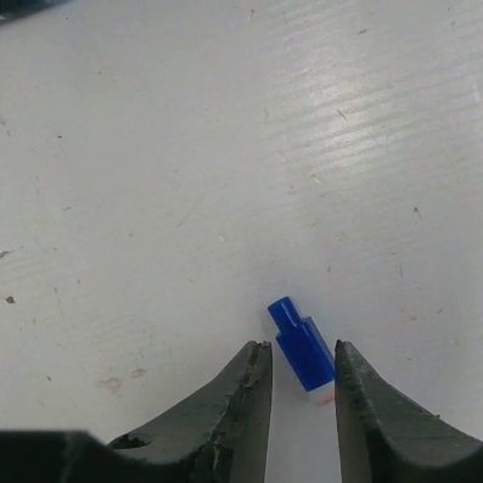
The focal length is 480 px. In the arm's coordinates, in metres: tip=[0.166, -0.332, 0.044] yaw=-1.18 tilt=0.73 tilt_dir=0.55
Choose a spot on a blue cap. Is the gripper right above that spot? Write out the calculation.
Blue cap: pixel (310, 359)
Going straight down, the gripper lands at: (311, 340)
Offset right in the picture ≈ 0.000 m
Offset up in the picture ≈ -0.007 m
Picture right, in the arm's axes = (cos(yaw), sin(yaw)) = (cos(-1.18), sin(-1.18)) = (0.381, -0.925)
Picture up, in the arm's axes = (-sin(yaw), cos(yaw)) = (0.925, 0.381)
Move = offset right × picture right + offset up × picture up = 0.000 × (0.381, -0.925) + (-0.007) × (0.925, 0.381) = (-0.006, -0.003) m
Target = tip + move = (0.166, -0.332) + (-0.006, -0.003) = (0.160, -0.335) m
Length of the move = √((-0.006)² + (-0.003)²) = 0.007 m
Lined up (within 0.02 m)? 0.007 < 0.02, so yes
